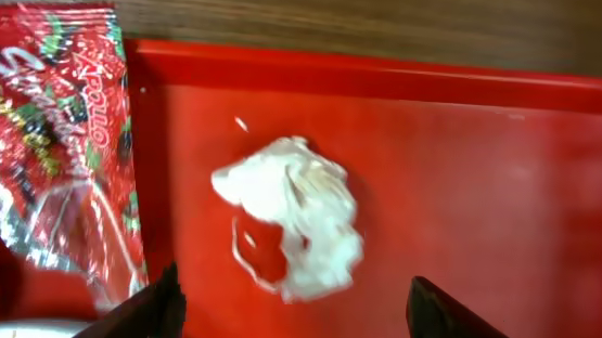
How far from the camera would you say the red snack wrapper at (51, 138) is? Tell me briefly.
Approximately 13.1 cm.

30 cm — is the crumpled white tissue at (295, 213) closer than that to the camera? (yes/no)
Yes.

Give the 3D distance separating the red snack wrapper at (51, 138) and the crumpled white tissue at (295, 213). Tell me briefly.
Roughly 9.8 cm.

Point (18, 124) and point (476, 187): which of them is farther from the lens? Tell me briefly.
Looks like point (476, 187).

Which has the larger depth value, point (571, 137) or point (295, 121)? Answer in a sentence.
It's point (571, 137).

